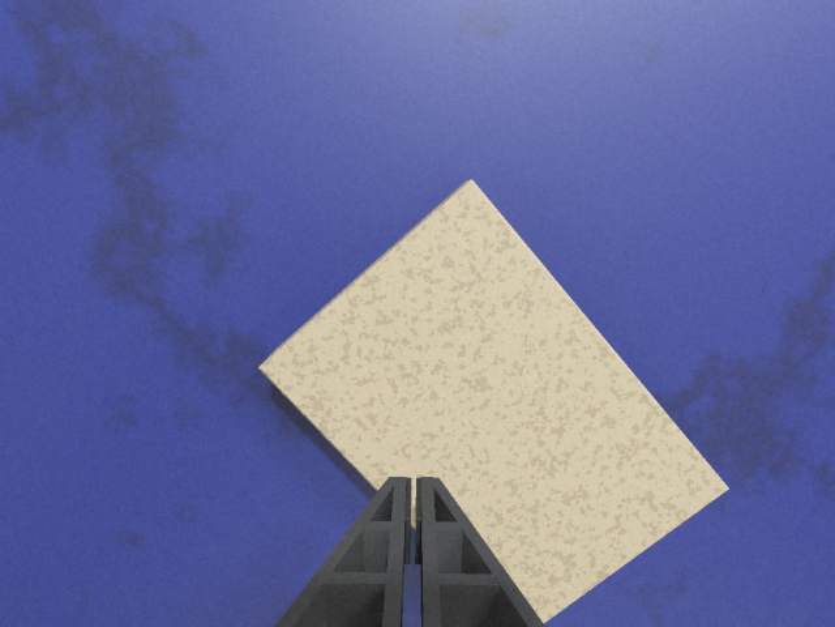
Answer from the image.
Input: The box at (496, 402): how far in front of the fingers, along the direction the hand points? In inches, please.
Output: About 1.1 in
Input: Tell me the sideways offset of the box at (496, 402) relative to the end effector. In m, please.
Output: Right 0.023 m
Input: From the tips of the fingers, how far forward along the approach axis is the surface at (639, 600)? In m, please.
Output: About 0.046 m
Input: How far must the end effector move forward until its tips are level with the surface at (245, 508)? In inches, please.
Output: About 1.9 in
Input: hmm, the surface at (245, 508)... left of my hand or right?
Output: Left
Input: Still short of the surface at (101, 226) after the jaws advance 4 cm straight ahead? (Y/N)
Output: Y
